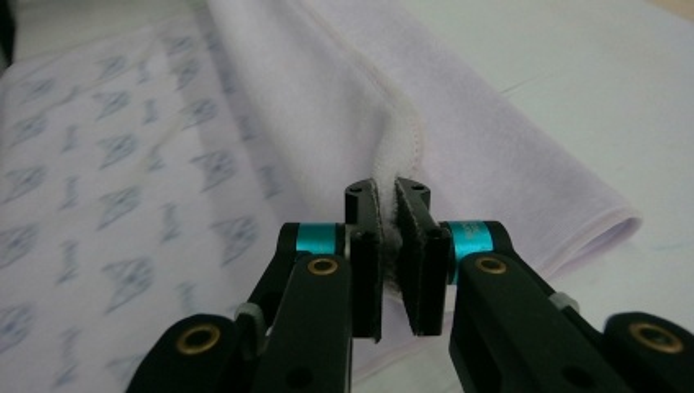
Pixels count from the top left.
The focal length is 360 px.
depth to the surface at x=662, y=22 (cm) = 27.5
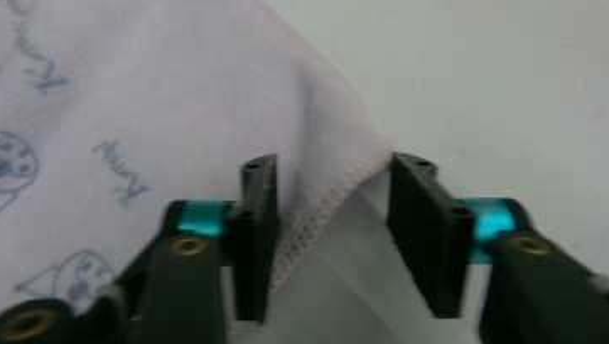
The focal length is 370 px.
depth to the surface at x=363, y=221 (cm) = 10.4
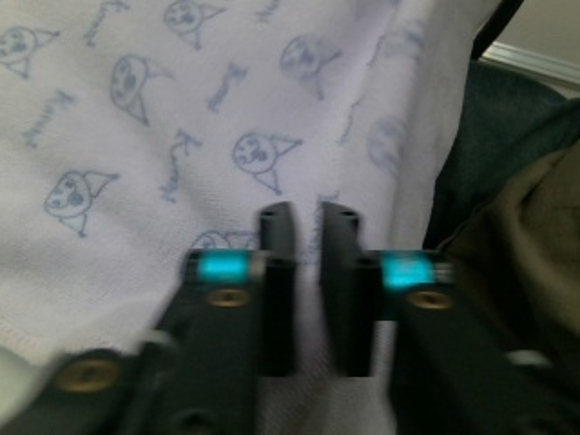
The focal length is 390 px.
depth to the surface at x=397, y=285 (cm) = 7.9
